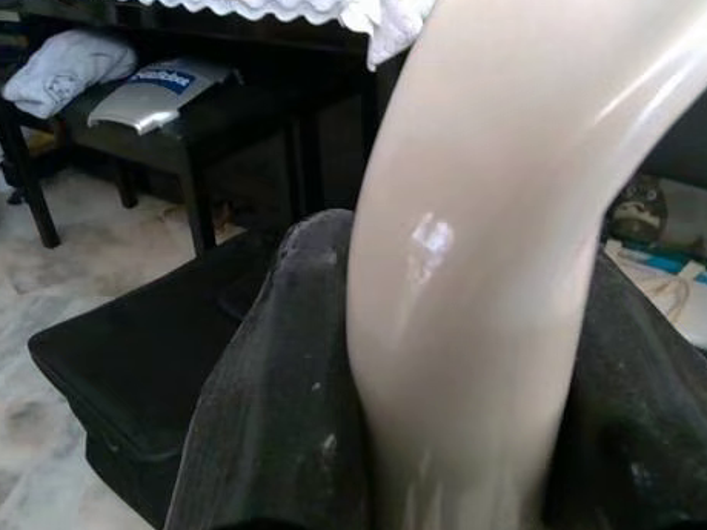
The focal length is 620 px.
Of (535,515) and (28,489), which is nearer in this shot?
(535,515)

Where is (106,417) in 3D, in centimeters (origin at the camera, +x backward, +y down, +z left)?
(-79.5, 19.2, 31.4)

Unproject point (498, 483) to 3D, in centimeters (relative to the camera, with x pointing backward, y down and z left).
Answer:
(-6.4, 2.2, -1.5)

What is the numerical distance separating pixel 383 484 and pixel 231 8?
0.95 meters

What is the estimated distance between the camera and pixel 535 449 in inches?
2.48

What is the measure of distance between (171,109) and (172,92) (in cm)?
4.3

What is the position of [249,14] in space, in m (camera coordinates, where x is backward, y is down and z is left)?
(-0.888, -0.367, 0.152)

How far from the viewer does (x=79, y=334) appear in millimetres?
915

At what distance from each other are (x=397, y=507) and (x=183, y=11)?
1040 millimetres

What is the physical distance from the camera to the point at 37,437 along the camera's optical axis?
1054 mm

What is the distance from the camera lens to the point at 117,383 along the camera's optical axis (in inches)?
32.86

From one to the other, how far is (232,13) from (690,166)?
0.67 metres

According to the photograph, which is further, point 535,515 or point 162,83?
point 162,83

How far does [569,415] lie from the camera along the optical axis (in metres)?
0.06

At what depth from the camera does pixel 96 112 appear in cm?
104.9

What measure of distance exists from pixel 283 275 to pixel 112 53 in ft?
4.21

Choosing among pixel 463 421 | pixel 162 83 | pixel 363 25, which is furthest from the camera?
pixel 162 83

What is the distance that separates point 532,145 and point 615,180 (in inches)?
0.40

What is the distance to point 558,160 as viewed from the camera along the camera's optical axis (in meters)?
0.07

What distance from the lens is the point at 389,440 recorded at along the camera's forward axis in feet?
0.20

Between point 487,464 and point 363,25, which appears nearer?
point 487,464

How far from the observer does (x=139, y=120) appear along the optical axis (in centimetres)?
100.8

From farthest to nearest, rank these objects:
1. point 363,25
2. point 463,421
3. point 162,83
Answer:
point 162,83 → point 363,25 → point 463,421
